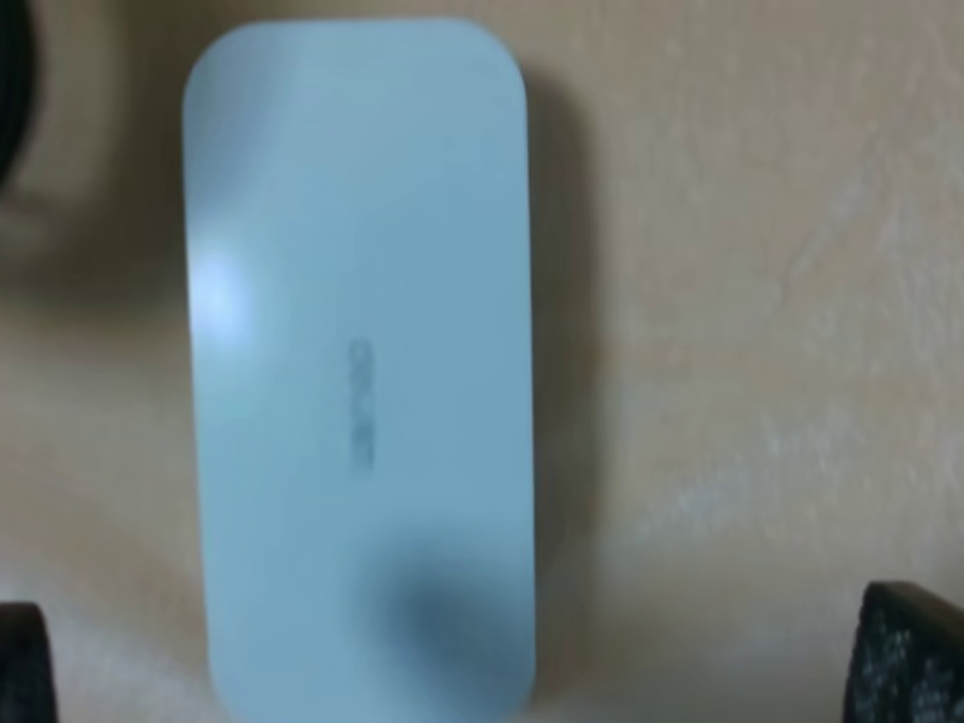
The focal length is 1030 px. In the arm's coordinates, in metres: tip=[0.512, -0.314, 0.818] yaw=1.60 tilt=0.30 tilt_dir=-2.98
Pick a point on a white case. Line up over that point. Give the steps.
White case: pixel (357, 376)
Going straight down, the gripper lands at: (452, 540)
Offset right in the image ≈ -0.016 m
Offset up in the image ≈ 0.030 m
Image right, in the arm's axes = (cos(yaw), sin(yaw)) = (cos(1.60), sin(1.60)) = (-0.029, 1.000)
Image up, in the arm's axes = (-sin(yaw), cos(yaw)) = (-1.000, -0.029)
Move = offset right * image right + offset up * image up = -0.016 * (-0.029, 1.000) + 0.030 * (-1.000, -0.029) = (-0.030, -0.017) m
New position = tip + move = (0.512, -0.314) + (-0.030, -0.017) = (0.482, -0.331) m
Distance to move = sqrt((-0.030)^2 + (-0.017)^2) = 0.034 m
Lined up before moving (within 0.02 m)? 0.034 >= 0.02, so no
